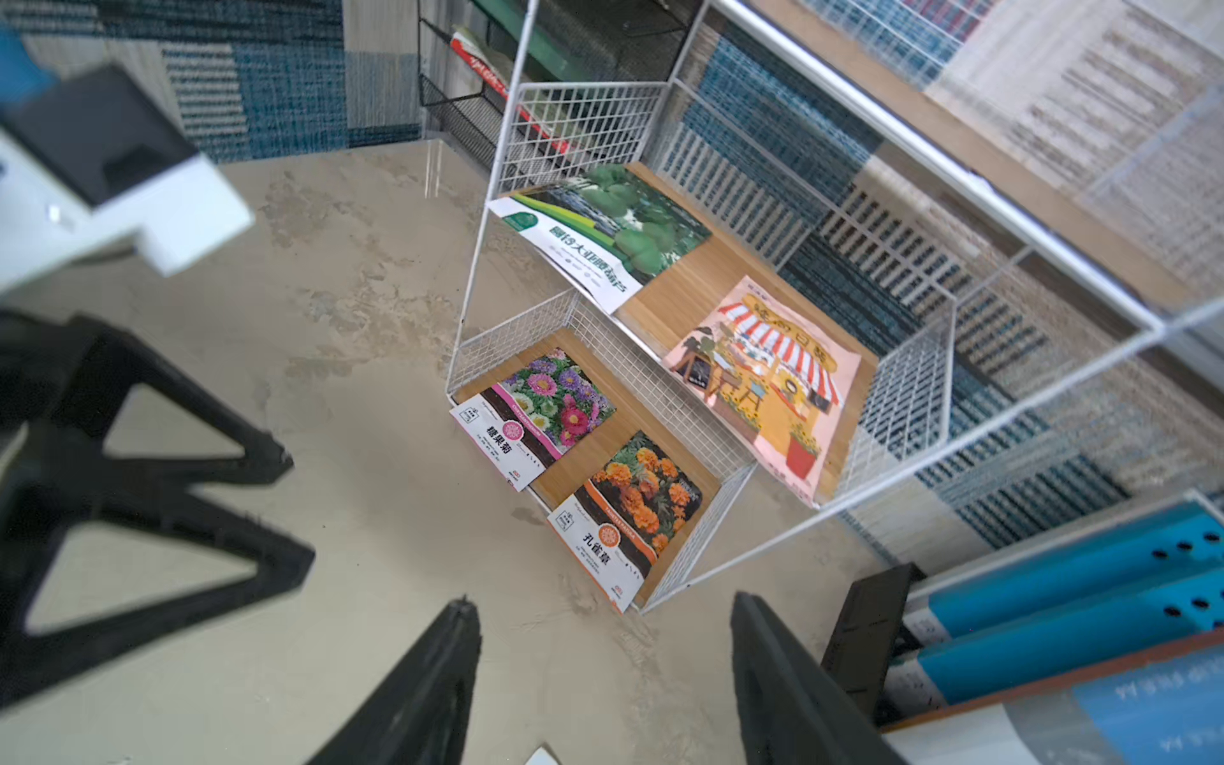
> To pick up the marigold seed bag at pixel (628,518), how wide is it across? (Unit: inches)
Close to 4.3 in.
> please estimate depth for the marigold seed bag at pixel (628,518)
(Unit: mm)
Depth: 475 mm.
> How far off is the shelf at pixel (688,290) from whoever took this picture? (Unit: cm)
About 33.6 cm from the camera.
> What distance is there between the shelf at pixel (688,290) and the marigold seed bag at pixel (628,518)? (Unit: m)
About 0.254 m apart.
